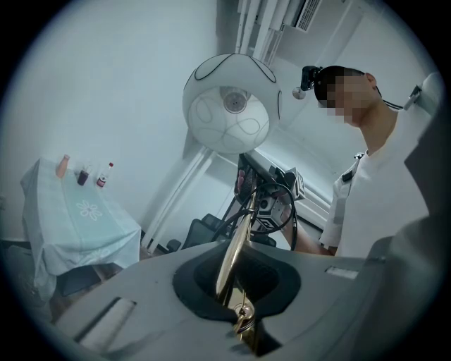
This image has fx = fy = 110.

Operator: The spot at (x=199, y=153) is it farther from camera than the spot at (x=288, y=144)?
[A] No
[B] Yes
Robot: A
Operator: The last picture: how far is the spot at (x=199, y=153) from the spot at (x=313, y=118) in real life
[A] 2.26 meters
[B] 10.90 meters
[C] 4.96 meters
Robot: A
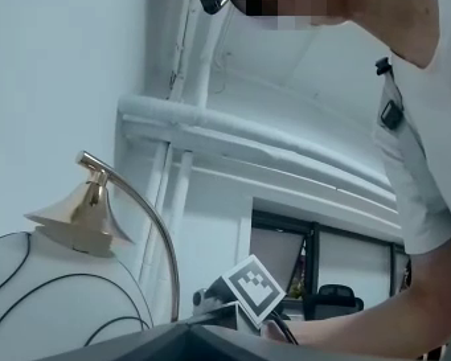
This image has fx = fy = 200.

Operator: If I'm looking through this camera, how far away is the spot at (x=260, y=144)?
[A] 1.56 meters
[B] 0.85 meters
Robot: A
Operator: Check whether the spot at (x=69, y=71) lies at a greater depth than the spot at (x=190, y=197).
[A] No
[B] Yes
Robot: A
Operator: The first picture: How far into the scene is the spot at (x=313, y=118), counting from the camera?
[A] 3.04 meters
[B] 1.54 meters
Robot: B
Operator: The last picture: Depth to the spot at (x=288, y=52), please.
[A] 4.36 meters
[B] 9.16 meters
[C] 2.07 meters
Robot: C
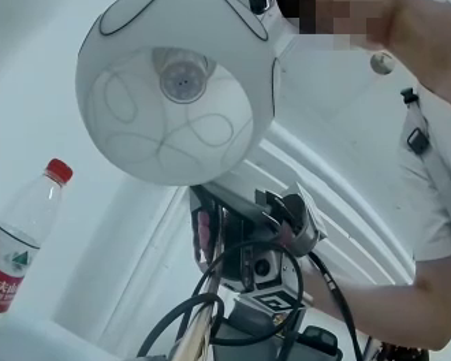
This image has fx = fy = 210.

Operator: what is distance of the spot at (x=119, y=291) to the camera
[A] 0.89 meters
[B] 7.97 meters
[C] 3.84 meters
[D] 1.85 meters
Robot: A
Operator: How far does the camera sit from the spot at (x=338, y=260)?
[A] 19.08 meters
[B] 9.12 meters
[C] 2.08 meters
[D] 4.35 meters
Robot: C
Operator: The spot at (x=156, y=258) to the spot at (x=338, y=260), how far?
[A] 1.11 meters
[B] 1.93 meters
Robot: B
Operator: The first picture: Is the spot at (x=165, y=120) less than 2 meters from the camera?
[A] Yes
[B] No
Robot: A
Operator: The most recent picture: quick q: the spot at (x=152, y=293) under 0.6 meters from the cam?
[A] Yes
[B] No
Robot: B
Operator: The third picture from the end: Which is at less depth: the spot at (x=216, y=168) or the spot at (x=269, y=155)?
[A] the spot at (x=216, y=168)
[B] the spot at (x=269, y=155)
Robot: B
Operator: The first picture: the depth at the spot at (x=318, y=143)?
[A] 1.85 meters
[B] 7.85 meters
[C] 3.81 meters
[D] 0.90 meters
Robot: A
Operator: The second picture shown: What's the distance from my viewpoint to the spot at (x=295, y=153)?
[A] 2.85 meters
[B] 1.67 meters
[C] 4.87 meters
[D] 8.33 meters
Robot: B
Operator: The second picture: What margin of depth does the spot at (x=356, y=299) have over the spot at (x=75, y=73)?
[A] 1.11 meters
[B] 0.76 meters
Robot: B
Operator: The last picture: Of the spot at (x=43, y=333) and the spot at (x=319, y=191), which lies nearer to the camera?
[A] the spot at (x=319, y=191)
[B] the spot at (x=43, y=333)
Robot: B
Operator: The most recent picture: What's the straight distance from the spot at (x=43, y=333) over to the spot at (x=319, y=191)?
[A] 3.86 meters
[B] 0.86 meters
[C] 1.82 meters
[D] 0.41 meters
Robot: C
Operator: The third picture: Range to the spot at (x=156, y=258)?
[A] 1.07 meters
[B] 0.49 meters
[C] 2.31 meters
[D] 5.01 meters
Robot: A
